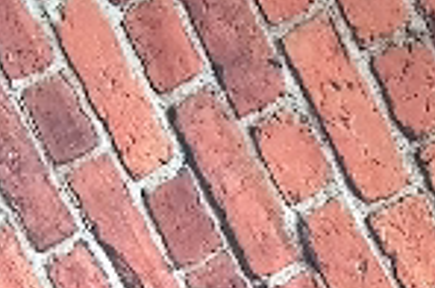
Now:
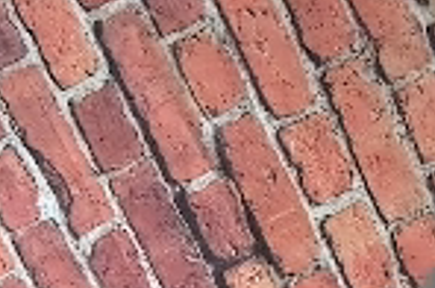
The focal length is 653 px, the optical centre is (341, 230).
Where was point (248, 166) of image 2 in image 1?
[335, 256]
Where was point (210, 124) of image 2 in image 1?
[292, 212]
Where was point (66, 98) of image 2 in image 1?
[139, 188]
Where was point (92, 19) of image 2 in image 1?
[166, 103]
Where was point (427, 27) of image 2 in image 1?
out of view
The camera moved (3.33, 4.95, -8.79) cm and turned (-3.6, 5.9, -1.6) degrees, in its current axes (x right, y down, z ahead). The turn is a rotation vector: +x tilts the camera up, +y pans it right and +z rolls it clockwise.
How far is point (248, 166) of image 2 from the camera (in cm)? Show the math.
Same point in image 1: (335, 256)
Lens distortion: small, but non-square pixels can throw off triangulation
Depth ~ 75.6 cm
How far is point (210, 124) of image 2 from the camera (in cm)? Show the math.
Same point in image 1: (292, 212)
Lens distortion: small, but non-square pixels can throw off triangulation
Depth ~ 74.8 cm
